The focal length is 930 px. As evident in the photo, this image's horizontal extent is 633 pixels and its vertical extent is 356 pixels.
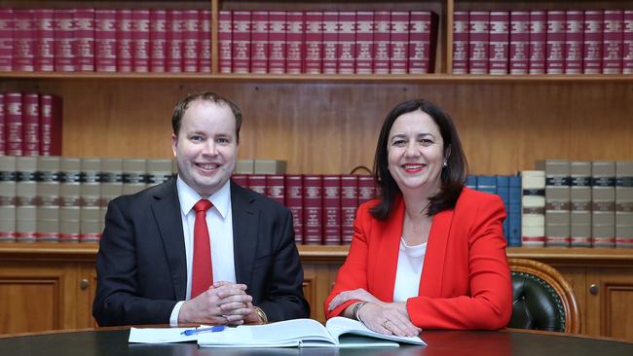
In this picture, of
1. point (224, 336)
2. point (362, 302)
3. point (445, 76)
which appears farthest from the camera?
point (445, 76)

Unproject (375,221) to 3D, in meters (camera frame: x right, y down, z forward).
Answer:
(0.17, 0.13, 2.70)

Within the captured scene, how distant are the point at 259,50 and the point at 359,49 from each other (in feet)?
1.35

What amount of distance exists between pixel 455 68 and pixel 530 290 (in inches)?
59.8

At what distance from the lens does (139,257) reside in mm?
2549

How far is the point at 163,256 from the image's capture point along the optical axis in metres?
2.54

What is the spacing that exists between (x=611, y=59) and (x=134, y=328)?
2.44 metres

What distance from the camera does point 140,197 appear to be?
262cm

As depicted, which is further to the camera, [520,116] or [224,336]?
[520,116]

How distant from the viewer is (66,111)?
4.19 m

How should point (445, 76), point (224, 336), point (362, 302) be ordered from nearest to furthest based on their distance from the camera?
point (224, 336), point (362, 302), point (445, 76)

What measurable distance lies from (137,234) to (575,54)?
2.07 metres

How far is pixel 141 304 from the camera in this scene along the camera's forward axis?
2.41m

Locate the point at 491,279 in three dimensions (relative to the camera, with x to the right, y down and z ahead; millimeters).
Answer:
(440, 256, 2346)

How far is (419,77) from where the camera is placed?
373 centimetres

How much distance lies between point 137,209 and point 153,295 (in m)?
0.24

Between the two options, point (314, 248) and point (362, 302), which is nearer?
point (362, 302)

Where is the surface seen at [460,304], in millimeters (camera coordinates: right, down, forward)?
(344, 305, 2234)

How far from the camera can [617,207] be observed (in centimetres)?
377

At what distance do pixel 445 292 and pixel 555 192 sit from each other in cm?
146

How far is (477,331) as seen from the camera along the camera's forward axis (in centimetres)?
221

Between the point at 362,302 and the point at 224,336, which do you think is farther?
the point at 362,302

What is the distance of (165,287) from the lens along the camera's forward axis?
2543 millimetres
